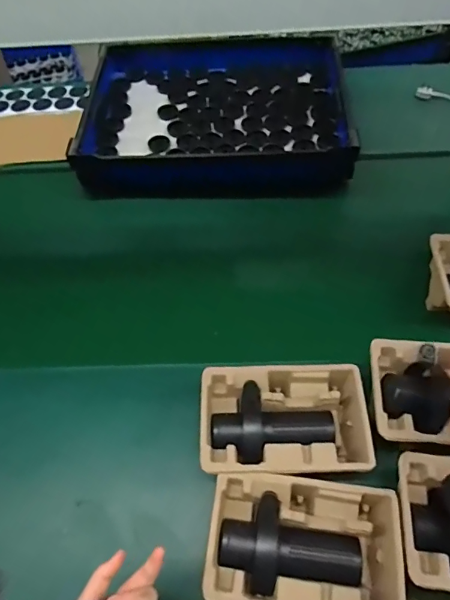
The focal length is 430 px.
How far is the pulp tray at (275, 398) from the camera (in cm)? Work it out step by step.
Edges: (200, 420), (368, 418)
Physical span ≈ 24.7 cm
Span in the image = √((368 - 200)² + (420 - 418)²) = 168 px
Distance from the camera = focal length × physical span / span in the image = 430 × 24.7 / 168 = 63.2 cm
